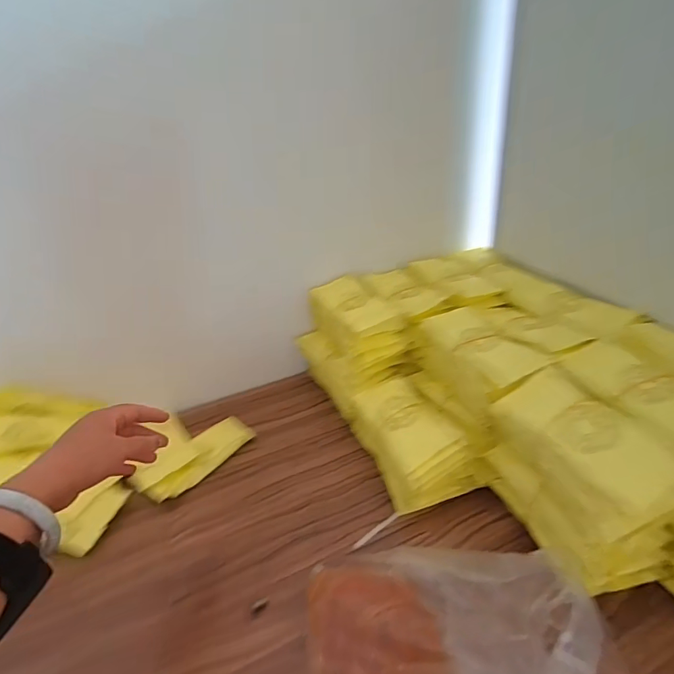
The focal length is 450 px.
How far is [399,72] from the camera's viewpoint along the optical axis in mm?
732

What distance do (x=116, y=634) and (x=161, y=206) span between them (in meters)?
0.665

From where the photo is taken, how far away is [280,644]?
49.0 centimetres

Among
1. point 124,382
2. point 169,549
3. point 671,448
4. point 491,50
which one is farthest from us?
point 124,382

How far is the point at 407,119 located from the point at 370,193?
0.136 metres

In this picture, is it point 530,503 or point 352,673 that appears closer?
point 352,673

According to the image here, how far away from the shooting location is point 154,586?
0.519m

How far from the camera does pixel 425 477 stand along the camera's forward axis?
1.788 ft

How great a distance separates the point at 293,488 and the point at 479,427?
26.8cm

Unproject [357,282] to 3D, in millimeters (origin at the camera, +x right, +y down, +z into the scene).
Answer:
(35, -94, 777)

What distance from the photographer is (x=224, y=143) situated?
0.827 metres

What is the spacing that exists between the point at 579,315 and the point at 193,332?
658mm

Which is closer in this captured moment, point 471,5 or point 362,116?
point 471,5

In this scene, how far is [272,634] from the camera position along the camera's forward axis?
497mm

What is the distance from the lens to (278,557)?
1.822ft

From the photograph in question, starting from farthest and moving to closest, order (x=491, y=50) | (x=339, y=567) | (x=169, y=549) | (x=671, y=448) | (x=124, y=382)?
(x=124, y=382) → (x=491, y=50) → (x=169, y=549) → (x=339, y=567) → (x=671, y=448)

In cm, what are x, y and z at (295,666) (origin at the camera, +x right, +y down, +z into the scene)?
(-4.4, 34.7, 47.4)

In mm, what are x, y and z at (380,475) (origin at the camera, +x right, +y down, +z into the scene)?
(59, 190, 617)

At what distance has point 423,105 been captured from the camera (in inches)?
29.79

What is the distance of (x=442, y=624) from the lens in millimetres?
433

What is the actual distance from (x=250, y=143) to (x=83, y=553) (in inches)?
27.08

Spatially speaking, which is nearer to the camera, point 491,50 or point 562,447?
point 562,447

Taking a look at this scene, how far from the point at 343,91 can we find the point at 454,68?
180 mm
